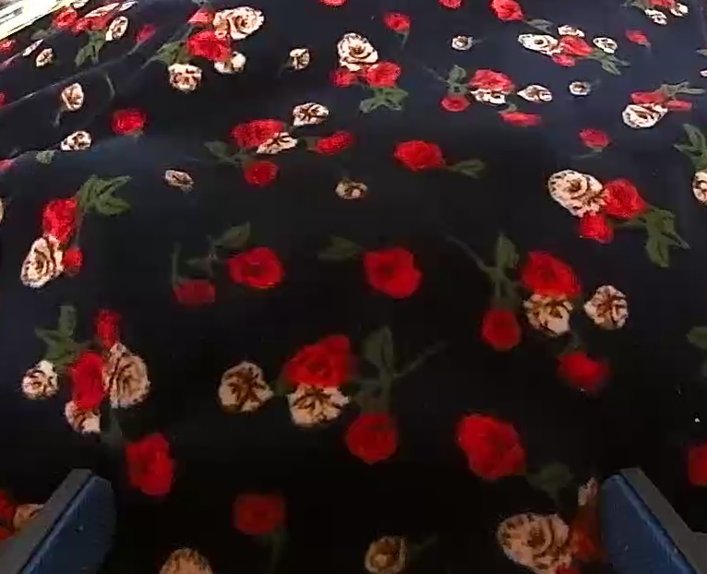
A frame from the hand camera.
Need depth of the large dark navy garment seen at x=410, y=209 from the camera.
Roughly 137 millimetres from the viewpoint.

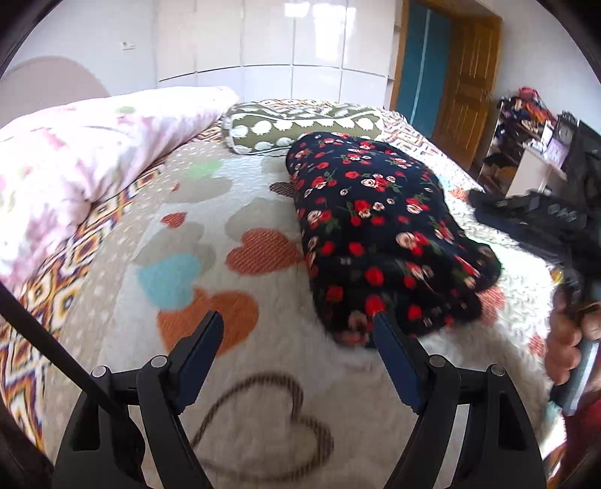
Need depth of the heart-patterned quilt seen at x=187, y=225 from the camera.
Roughly 331 millimetres from the viewpoint.

